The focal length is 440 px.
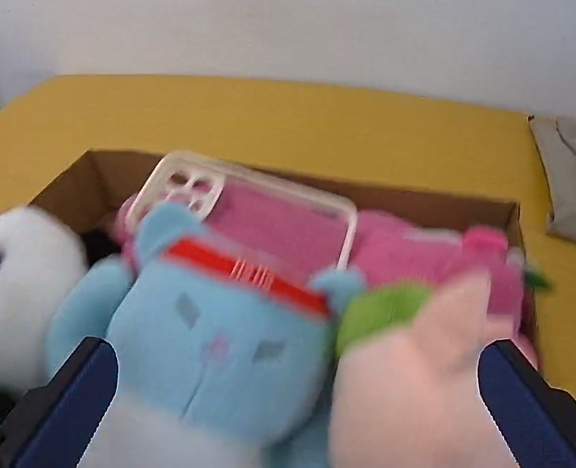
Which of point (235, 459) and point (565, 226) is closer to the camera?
point (235, 459)

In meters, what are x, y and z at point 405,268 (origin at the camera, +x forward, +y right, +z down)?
(0.259, 0.071, 0.022)

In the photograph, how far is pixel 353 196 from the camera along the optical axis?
39.0 cm

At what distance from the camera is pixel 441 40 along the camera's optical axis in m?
0.697

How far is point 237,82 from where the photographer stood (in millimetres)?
822

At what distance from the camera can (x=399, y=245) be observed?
268 millimetres

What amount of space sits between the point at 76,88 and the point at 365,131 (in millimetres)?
635

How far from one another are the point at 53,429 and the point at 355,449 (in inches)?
5.37

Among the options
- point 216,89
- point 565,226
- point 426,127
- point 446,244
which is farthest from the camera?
point 216,89

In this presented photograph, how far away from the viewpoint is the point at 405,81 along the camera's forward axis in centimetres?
76.6

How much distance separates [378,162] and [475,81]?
32.7 cm

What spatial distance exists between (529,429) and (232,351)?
0.131 meters

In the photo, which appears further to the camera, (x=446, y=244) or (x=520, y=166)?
(x=520, y=166)

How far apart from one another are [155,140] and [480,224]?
479mm

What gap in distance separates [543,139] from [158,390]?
0.653 m

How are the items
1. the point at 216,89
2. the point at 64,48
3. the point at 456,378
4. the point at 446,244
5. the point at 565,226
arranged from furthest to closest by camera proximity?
1. the point at 64,48
2. the point at 216,89
3. the point at 565,226
4. the point at 446,244
5. the point at 456,378

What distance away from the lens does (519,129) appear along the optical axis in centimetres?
66.7

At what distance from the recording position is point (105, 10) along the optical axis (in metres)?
0.803

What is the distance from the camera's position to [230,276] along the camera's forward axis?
200mm

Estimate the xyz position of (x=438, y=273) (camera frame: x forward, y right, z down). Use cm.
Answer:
(25.2, 9.0, 2.5)

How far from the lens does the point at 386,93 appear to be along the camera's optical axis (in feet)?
2.539

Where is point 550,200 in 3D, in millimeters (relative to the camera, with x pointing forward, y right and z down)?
(504, 347, -41)

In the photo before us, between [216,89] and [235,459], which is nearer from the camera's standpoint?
[235,459]
